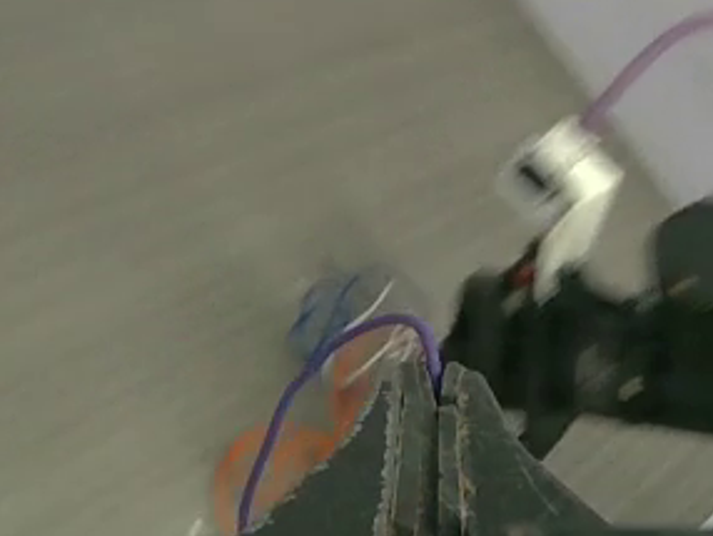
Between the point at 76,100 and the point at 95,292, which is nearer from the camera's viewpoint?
the point at 95,292

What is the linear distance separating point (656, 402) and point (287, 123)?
37.6 cm

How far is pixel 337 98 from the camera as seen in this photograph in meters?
0.74

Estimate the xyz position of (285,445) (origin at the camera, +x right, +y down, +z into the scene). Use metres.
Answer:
(-0.041, 0.105, 0.588)

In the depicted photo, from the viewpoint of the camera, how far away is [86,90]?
65.3cm

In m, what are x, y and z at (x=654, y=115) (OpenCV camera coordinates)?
(0.273, -0.139, 0.874)

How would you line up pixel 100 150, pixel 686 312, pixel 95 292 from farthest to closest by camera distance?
pixel 100 150, pixel 95 292, pixel 686 312

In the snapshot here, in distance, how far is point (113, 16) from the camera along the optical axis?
2.268 ft

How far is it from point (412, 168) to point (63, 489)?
34.2cm

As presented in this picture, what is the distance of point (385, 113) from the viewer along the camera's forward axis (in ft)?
2.46

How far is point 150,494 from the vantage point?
1.785ft

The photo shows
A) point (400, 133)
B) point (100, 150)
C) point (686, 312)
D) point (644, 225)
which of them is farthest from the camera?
point (644, 225)

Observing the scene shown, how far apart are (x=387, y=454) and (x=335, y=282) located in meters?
0.55

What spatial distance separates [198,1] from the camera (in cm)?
73.0

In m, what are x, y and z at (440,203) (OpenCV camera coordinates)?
(0.063, -0.048, 0.729)

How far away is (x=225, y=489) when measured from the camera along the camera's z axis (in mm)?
561

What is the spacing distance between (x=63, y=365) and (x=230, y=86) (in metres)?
0.24

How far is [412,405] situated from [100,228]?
51.4cm

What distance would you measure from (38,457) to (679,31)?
2.012 ft

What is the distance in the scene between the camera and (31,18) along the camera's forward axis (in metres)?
0.66

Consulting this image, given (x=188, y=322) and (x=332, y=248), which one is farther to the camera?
(x=332, y=248)

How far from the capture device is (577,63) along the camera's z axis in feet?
2.88

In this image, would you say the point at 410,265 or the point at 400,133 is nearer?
the point at 410,265
